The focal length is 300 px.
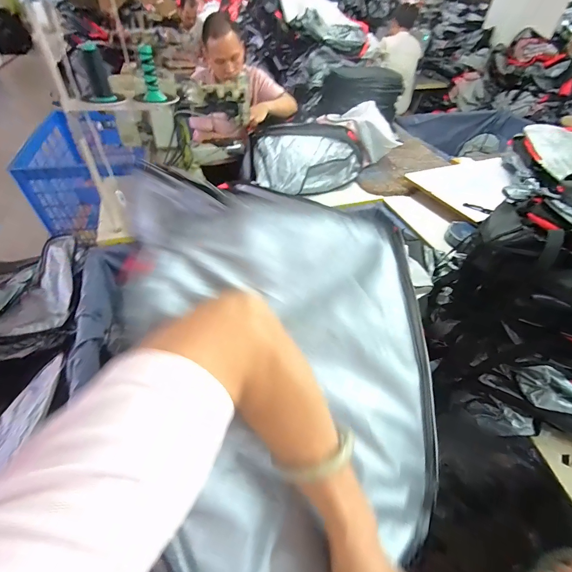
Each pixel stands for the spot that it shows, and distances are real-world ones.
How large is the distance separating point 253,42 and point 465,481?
2.555 meters

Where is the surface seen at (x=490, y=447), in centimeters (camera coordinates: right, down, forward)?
(70.9, 56.1, 105.1)

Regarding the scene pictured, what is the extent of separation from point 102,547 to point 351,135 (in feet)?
4.922

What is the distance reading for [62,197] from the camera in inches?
58.52

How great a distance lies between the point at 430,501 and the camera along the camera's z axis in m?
0.334

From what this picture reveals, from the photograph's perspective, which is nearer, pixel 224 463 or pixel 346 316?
pixel 224 463

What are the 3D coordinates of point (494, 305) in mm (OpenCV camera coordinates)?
(483, 45, 705)

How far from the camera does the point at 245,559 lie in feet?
0.787

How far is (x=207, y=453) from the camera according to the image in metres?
0.174

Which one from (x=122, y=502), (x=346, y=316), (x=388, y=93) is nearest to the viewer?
(x=122, y=502)

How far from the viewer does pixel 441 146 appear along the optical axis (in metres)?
2.454

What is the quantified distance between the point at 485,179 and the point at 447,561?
1548 mm

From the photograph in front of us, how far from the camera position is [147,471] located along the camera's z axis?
142 millimetres

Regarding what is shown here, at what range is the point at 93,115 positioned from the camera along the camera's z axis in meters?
1.011

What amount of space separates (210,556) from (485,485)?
1.203 metres

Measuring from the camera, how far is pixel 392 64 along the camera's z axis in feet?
7.566

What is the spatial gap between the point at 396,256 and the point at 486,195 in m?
1.268

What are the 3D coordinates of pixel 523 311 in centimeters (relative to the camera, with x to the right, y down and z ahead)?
(51.7, 5.6, 66.6)

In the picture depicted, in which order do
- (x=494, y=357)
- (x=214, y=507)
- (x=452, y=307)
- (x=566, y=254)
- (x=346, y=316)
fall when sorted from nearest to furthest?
(x=214, y=507)
(x=346, y=316)
(x=566, y=254)
(x=494, y=357)
(x=452, y=307)

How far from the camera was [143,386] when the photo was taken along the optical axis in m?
0.156

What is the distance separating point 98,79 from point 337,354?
3.204 feet

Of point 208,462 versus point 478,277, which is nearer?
point 208,462

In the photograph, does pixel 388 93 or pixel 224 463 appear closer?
pixel 224 463
